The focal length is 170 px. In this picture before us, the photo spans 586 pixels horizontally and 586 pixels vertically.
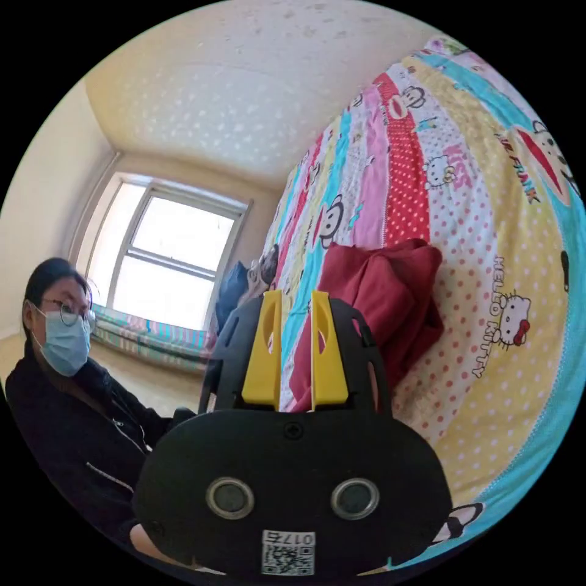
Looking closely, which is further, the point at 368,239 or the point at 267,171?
the point at 267,171

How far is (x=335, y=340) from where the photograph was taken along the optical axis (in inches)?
3.19

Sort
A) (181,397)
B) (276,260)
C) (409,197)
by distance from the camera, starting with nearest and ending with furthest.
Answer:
(409,197)
(276,260)
(181,397)

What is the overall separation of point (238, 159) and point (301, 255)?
5.109 feet

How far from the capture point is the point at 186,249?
1772 millimetres

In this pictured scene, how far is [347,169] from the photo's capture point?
0.487 metres

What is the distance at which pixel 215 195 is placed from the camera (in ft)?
5.354

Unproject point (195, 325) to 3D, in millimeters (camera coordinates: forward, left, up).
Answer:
(1843, 1196, -317)

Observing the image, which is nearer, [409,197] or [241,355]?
[241,355]

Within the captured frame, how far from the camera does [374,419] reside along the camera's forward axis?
4.5cm

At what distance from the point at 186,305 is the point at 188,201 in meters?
1.292

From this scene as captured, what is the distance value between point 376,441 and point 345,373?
3.1 centimetres

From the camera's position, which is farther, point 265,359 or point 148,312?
point 148,312

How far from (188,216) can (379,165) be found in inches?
85.69

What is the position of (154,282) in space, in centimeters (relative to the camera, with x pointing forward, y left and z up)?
(163.3, 166.8, 19.6)

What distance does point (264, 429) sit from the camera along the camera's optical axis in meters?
0.044

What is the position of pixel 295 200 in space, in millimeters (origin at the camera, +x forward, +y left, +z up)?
(981, -11, 624)

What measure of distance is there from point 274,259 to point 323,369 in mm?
918

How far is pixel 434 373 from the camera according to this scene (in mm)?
152

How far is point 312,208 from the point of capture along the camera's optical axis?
0.664 meters

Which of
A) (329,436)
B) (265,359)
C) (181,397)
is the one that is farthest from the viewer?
(181,397)

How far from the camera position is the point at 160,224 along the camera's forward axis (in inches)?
63.49
